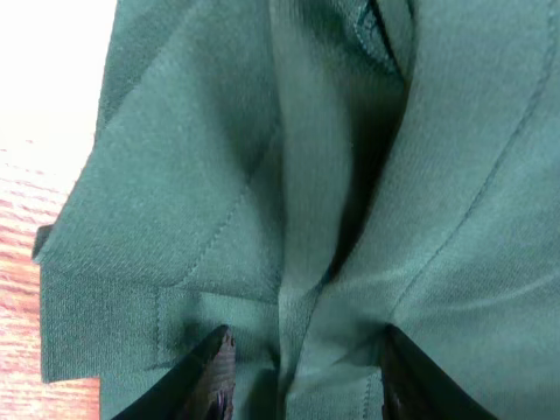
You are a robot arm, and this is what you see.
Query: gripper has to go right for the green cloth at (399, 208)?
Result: Yes.
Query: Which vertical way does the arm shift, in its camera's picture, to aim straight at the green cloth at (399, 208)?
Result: Up.
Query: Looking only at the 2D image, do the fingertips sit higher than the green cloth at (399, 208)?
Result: No.
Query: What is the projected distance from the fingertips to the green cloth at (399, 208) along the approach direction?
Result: 1.0 cm.
